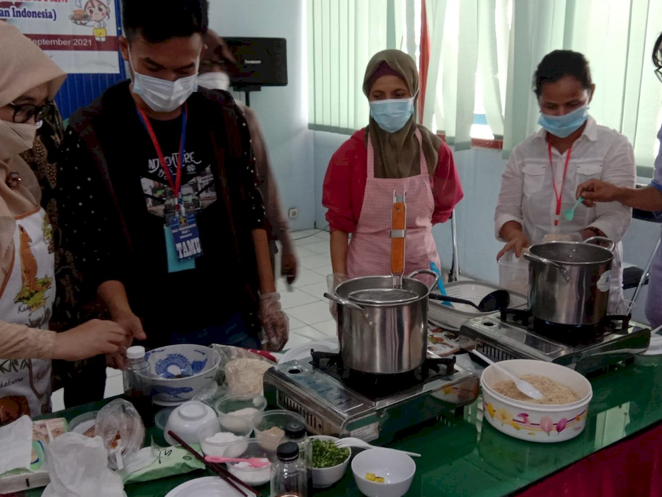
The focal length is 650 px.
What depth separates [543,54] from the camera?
12.2 feet

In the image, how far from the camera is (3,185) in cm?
143

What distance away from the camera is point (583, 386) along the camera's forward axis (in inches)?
54.9

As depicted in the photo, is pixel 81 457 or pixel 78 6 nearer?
pixel 81 457

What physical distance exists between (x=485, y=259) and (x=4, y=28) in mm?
3635

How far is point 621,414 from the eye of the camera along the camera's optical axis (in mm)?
1424

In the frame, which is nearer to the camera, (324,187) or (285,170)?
(324,187)

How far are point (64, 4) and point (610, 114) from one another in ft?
11.2

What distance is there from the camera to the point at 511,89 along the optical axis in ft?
12.9

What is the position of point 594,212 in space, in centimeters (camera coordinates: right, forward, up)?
(96, 233, 13)

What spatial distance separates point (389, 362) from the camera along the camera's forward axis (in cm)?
128

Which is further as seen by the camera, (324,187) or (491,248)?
(491,248)

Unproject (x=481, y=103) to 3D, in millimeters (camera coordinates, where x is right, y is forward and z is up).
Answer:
(1011, 4316, 967)

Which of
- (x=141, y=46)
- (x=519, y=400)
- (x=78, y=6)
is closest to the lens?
(x=519, y=400)

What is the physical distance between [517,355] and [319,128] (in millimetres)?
4785

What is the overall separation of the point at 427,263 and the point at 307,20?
14.2ft

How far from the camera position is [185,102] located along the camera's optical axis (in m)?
1.85

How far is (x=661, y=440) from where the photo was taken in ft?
4.66

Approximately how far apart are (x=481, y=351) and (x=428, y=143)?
41.6 inches

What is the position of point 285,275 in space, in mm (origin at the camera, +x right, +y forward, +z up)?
(-163, 2298, -95)

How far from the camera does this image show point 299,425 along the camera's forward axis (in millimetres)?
1153

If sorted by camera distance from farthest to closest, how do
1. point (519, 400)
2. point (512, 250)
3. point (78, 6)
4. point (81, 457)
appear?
1. point (78, 6)
2. point (512, 250)
3. point (519, 400)
4. point (81, 457)

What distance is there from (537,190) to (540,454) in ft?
4.43
